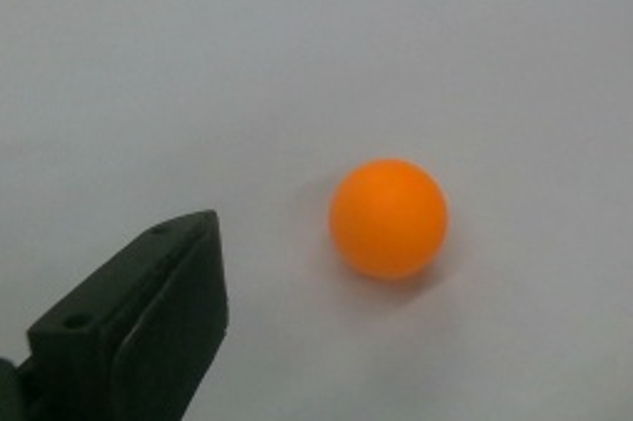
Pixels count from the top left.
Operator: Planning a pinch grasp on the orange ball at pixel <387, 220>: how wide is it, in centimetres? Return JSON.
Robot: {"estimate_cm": 3.8}
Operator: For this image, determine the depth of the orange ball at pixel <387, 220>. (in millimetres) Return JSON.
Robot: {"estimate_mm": 168}
